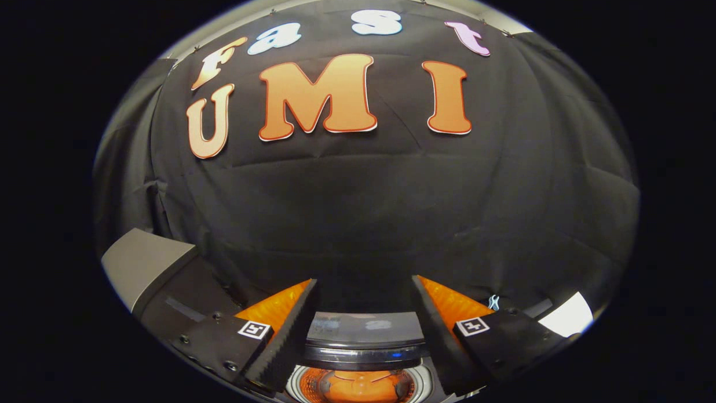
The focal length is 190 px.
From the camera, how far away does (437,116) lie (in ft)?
1.59

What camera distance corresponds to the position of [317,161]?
0.55 m

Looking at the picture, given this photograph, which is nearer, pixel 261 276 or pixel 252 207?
pixel 252 207

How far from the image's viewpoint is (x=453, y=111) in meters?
0.48

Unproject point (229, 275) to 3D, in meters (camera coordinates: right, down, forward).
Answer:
(-0.739, 0.467, 0.816)

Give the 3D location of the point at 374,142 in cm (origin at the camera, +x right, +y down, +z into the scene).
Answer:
(4.6, -19.5, 52.0)

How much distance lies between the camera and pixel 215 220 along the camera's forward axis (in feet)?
2.22

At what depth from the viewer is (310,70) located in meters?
0.45

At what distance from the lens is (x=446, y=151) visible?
0.52m

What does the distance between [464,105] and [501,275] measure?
3.071 ft

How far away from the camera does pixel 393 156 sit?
53.4 cm

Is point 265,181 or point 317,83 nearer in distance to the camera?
point 317,83

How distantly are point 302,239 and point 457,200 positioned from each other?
0.57m

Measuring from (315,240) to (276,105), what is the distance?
21.38 inches

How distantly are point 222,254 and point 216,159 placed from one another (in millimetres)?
550

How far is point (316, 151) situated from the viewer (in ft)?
1.76

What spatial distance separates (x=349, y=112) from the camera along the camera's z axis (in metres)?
0.49

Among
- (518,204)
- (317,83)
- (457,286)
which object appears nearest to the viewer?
(317,83)

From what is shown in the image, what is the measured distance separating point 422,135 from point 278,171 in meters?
0.46

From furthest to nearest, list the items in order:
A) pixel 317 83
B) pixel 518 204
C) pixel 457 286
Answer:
pixel 457 286
pixel 518 204
pixel 317 83

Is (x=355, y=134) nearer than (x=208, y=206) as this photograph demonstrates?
Yes

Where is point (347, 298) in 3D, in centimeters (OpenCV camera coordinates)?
(-5.1, 51.5, 77.0)

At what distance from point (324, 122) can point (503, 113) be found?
63.2 cm
